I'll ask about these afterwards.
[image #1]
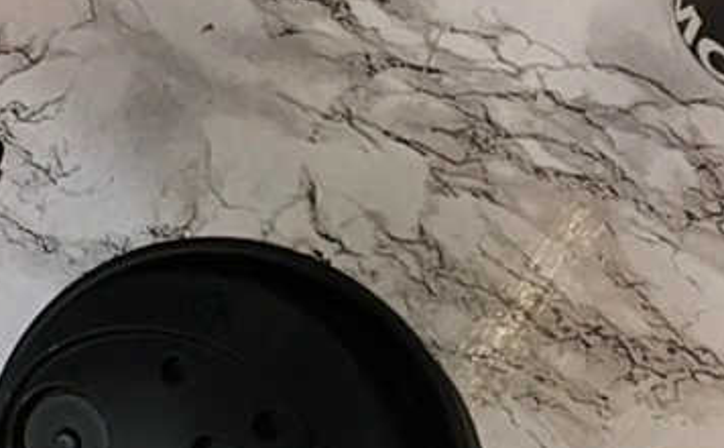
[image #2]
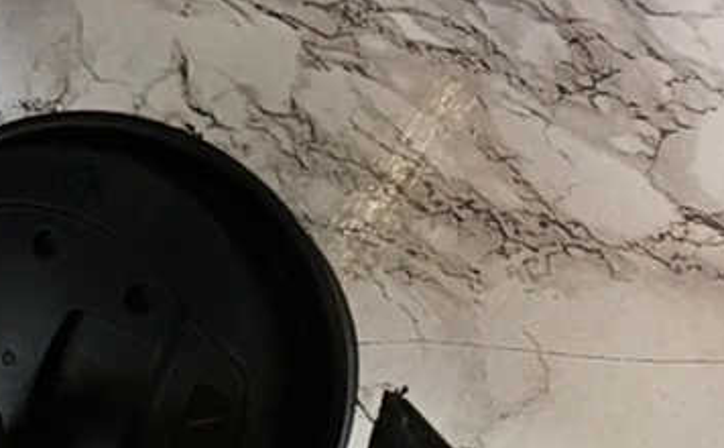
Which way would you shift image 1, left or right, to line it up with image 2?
left
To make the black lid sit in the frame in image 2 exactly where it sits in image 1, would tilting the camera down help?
no
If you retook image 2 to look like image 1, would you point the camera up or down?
up
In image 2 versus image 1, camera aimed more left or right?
right
